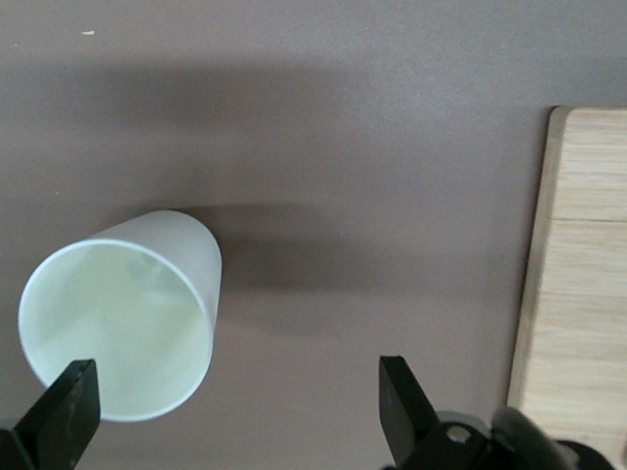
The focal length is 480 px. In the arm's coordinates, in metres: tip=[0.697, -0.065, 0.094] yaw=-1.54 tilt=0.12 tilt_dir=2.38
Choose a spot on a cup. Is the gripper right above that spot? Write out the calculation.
Cup: pixel (119, 325)
Spot straight below the gripper: (263, 267)
Error right in the picture ≈ -0.064 m
Error up in the picture ≈ -0.015 m
Picture right, in the arm's axes = (cos(yaw), sin(yaw)) = (cos(-1.54), sin(-1.54)) = (0.031, -1.000)
Picture up, in the arm's axes = (-sin(yaw), cos(yaw)) = (1.000, 0.031)
Move = error right × picture right + error up × picture up = -0.064 × (0.031, -1.000) + (-0.015) × (1.000, 0.031) = (-0.017, 0.064) m
Target = tip + move = (0.697, -0.065) + (-0.017, 0.064) = (0.680, -0.001) m
Distance to move = √((-0.017)² + 0.064²) = 0.066 m
Lined up (within 0.02 m)? 0.066 ≥ 0.02, so no
